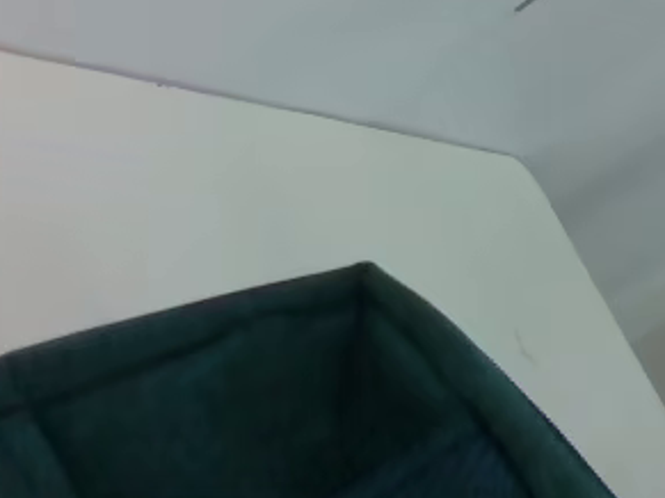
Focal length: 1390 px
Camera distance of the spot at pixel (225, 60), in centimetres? 60.5 centimetres, roughly.
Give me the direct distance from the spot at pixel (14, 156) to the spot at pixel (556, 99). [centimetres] Best guess: 39.9 centimetres.
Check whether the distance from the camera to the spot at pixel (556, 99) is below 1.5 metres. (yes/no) yes
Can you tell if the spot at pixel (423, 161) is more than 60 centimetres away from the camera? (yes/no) yes
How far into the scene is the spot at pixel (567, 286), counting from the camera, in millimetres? The depth is 839 millimetres.
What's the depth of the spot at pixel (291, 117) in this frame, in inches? About 26.7 inches.
